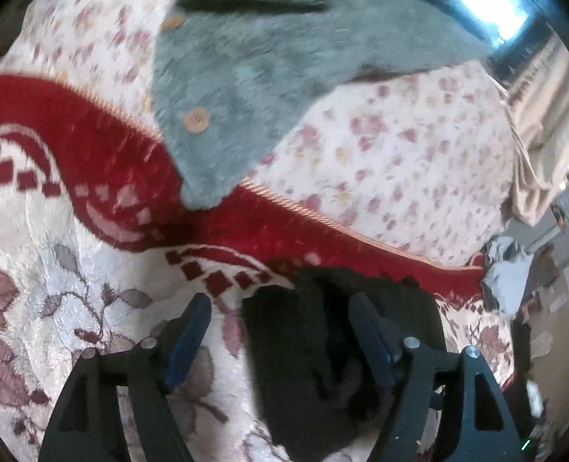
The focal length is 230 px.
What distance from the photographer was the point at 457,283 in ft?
1.845

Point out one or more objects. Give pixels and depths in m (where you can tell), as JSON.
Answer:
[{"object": "beige curtain", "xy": [539, 134]}, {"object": "floral bedsheet", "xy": [394, 153], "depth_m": 0.332}, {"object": "fuzzy grey-blue cardigan", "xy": [245, 79], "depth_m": 0.192}, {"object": "plush blanket", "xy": [78, 302]}]

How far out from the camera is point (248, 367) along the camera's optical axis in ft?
0.618

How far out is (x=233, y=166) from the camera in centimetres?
23.8

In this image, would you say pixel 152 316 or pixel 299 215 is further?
pixel 299 215

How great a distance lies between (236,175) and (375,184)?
0.222 meters

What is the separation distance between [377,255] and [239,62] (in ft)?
1.259

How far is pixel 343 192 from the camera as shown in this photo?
328 mm

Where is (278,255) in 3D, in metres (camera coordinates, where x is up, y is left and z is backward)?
(-0.034, 0.008, -0.314)

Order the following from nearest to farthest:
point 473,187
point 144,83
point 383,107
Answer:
point 144,83, point 383,107, point 473,187

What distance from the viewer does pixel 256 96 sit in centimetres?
20.4

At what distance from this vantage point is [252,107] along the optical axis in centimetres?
21.0

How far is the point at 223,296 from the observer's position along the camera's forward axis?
228 millimetres

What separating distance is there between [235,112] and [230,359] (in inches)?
9.70

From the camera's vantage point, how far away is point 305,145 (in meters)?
0.283

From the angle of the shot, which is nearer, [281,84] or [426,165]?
[281,84]

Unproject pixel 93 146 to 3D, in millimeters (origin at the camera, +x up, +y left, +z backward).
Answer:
(90, 199, -164)

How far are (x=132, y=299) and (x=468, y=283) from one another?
2.798 ft
